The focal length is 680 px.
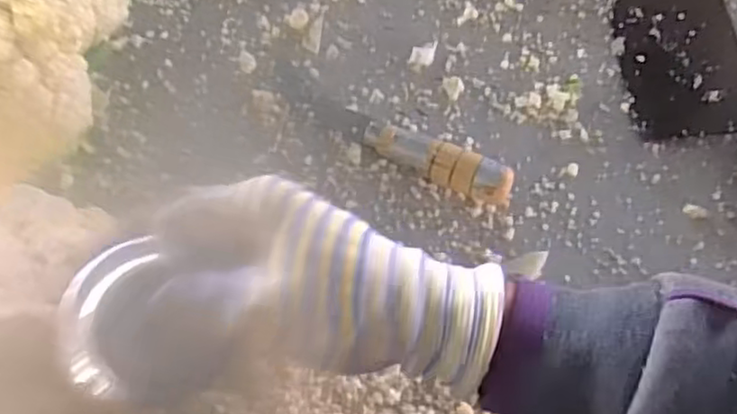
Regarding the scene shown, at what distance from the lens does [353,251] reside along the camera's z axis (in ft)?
0.80

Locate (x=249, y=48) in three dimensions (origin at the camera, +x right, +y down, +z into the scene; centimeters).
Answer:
(-8.3, -11.0, 47.2)

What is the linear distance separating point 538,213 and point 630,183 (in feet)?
0.22

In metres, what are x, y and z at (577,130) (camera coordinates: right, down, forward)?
(0.138, -0.050, 0.451)

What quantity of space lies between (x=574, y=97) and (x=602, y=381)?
272 millimetres

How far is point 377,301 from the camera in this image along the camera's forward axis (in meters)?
0.24

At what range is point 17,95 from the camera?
0.34 m

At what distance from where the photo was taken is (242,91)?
0.46m

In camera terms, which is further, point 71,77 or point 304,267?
point 71,77

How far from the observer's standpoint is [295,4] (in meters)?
0.49

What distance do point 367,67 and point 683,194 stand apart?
222 millimetres

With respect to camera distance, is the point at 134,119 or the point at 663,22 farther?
the point at 663,22

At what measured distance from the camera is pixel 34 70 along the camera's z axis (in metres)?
0.34

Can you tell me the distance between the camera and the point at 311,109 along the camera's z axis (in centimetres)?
45.0

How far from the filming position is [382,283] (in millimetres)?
241

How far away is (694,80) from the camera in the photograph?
464 millimetres

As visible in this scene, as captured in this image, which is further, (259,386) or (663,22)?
(663,22)

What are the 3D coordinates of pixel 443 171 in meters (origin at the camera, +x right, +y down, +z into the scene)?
(0.045, -0.021, 0.412)

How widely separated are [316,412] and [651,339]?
18.6 centimetres

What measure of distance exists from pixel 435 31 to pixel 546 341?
303 millimetres

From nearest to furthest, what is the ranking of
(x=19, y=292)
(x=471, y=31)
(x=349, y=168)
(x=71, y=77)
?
(x=19, y=292) < (x=71, y=77) < (x=349, y=168) < (x=471, y=31)

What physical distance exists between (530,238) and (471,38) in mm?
158

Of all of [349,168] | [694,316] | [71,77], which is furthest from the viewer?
[349,168]
